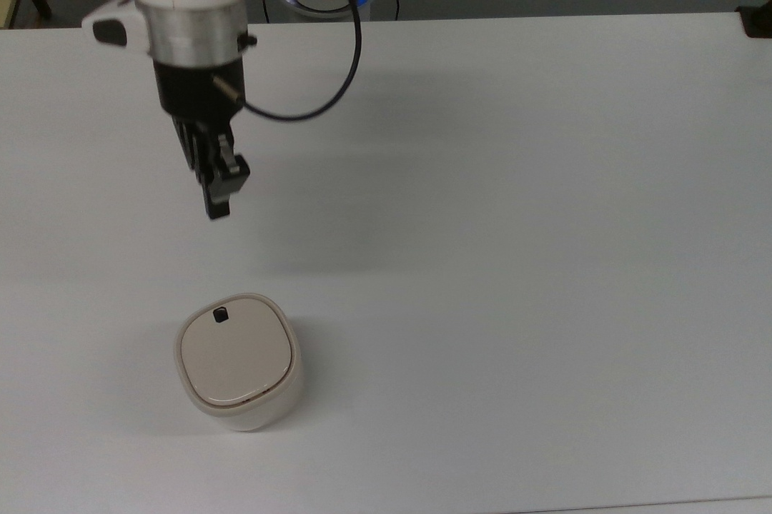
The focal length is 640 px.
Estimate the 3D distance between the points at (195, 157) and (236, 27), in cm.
13.9
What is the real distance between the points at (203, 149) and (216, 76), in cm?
7.3
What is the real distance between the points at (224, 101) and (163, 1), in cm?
9.4
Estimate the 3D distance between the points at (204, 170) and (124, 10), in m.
0.155
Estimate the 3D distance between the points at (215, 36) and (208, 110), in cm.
6.7
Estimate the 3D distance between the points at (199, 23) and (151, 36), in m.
0.044
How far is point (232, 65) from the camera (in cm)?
54.0
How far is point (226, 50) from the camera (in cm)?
51.3
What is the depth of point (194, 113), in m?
0.542
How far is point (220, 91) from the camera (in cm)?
53.7
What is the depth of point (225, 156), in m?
0.566
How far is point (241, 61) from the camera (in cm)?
54.8
